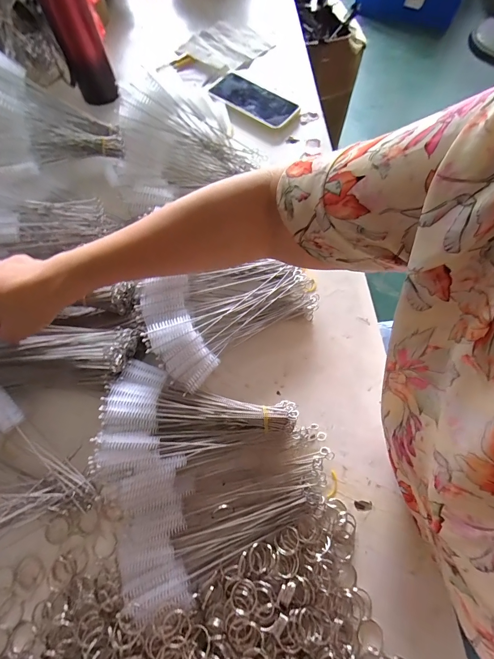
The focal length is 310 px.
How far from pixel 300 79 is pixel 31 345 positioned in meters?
0.630

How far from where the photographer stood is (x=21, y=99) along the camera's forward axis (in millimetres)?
416

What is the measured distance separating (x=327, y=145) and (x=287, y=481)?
20.25 inches

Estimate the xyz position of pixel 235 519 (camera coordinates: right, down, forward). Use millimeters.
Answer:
(-12, 192, 312)

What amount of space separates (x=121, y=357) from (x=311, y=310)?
23.7cm

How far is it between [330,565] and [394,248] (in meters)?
0.300

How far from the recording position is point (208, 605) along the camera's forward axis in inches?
11.55

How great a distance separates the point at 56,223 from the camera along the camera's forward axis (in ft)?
1.332

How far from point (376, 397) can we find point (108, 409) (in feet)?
0.985

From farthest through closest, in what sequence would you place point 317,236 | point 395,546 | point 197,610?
point 395,546 > point 197,610 > point 317,236

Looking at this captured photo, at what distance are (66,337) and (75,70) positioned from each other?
47.5 cm

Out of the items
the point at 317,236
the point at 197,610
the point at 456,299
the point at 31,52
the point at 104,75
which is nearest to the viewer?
the point at 456,299

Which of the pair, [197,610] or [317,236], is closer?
[317,236]

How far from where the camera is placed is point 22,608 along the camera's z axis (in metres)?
0.299

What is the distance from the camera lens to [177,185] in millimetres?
451

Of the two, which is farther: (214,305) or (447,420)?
(214,305)

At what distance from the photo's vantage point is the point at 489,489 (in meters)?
0.193

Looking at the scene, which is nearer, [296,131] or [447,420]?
[447,420]

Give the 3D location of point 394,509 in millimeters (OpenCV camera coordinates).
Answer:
(158, 192, 331)

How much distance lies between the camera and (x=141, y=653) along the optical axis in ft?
0.891

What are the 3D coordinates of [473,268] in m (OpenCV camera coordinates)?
(0.136, -0.036, 0.186)

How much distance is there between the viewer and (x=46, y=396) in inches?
14.52

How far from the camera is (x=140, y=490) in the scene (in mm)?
300
